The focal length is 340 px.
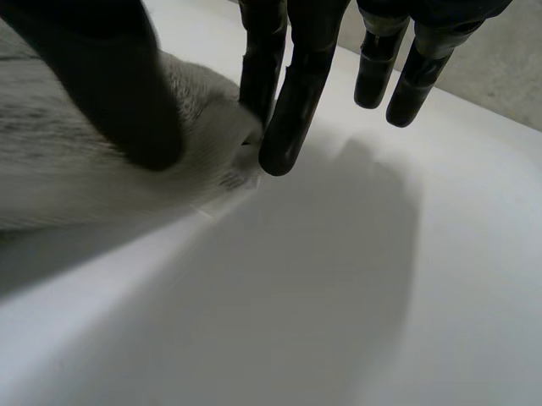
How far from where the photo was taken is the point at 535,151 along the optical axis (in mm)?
356

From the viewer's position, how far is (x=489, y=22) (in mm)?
406

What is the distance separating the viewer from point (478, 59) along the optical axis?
426mm

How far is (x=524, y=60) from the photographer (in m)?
0.406

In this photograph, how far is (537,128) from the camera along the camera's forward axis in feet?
1.408

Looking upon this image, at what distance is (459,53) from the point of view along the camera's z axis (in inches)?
17.02
